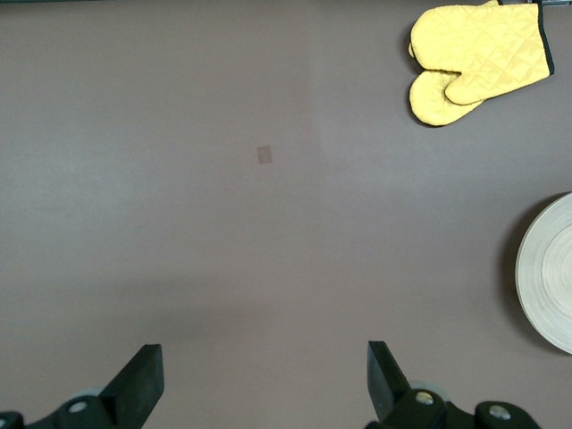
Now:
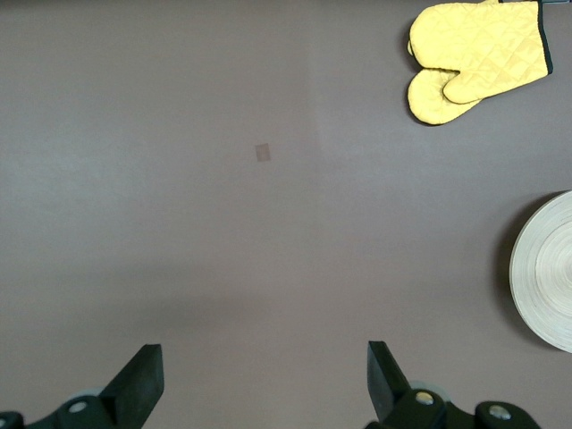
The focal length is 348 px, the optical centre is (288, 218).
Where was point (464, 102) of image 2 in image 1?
[466, 103]
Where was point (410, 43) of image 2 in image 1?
[411, 45]
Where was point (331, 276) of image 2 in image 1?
[334, 279]
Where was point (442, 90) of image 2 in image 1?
[444, 91]
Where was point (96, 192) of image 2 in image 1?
[97, 195]
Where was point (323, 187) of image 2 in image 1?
[325, 189]
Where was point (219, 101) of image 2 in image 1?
[221, 103]
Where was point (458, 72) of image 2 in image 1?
[460, 74]
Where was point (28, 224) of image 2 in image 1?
[28, 227]
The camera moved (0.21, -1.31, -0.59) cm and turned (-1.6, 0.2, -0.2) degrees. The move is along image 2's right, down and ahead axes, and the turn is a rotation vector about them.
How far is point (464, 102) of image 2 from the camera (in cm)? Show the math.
Same point in image 1: (466, 103)
Lens distortion: small
With the camera's turn undone = (466, 103) rotated by (1.6, -0.2, 0.2) degrees = (467, 93)
Disparity in y = 93 − 102 = -9 px, too small to triangulate
Depth ≈ 58.7 cm
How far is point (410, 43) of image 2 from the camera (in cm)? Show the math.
Same point in image 1: (411, 45)
Lens distortion: small
With the camera's turn undone = (411, 45) rotated by (1.6, -0.2, 0.2) degrees = (412, 33)
Disparity in y = 33 − 43 = -10 px
Pixels from centre = 33 − 218 = -185 px
Depth = (focal length × move down − pixels from centre × move ahead) ÷ disparity = (348 × (-1.31) − (-185) × (-0.59)) ÷ (-10) = (-455.88 − 109.15) ÷ (-10) = -565.03 ÷ (-10) = 56.5 cm
